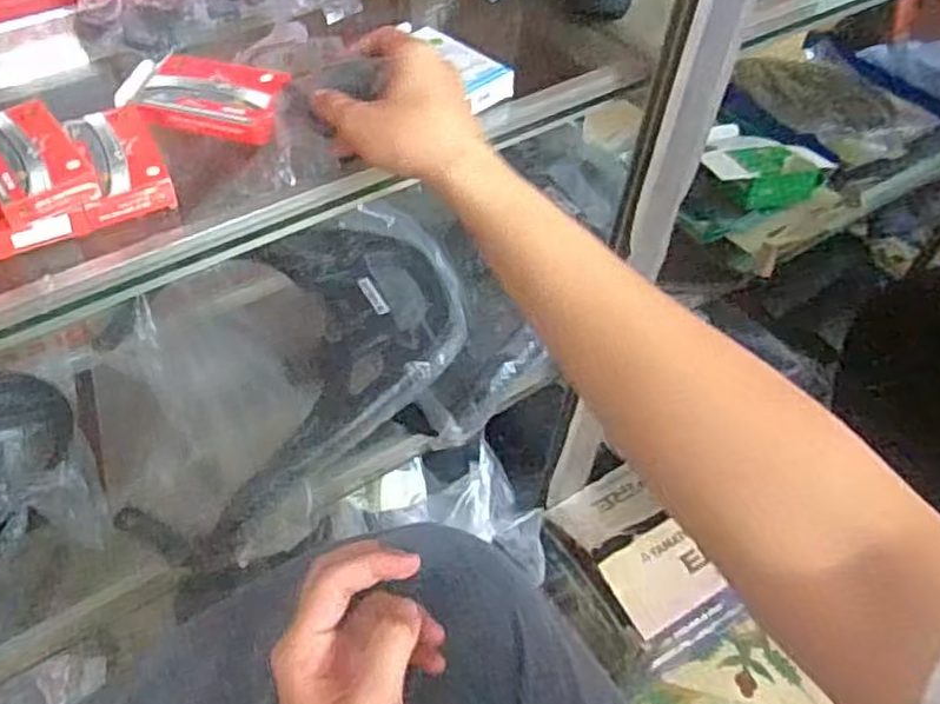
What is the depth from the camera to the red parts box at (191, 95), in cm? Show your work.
Edge pixels: (118, 88), (276, 119)
Real size across the line of sight ≈ 11.8 cm
Apparent size = √((276 - 118)² + (119 - 88)²) = 161 px
Focal length ≈ 770 px
Depth = focal length · real size / apparent size = 770 · 11.8 / 161 = 56.4 cm
